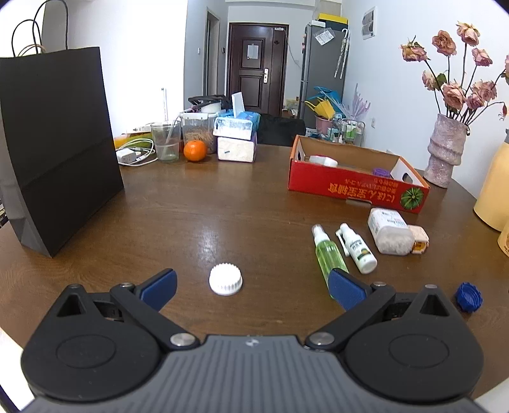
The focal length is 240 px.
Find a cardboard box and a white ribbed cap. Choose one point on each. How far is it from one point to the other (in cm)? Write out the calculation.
Cardboard box: pixel (349, 181), depth: about 46.4 cm
White ribbed cap: pixel (225, 280), depth: about 27.4 cm
Difference in the image plane: about 27.3 cm
Depth difference = 46.4 - 27.4 = 19.0 cm
Total distance = sqrt(difference in the image plane^2 + depth difference^2) = sqrt(27.3^2 + 19.0^2) = 33.3 cm
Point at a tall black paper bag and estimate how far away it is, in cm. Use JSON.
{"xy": [59, 165], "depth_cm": 28.6}
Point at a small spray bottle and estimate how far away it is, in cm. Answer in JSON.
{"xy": [356, 248], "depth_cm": 32.1}
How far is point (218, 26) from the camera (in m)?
3.205
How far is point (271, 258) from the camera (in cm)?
33.3
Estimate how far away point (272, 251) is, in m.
0.346
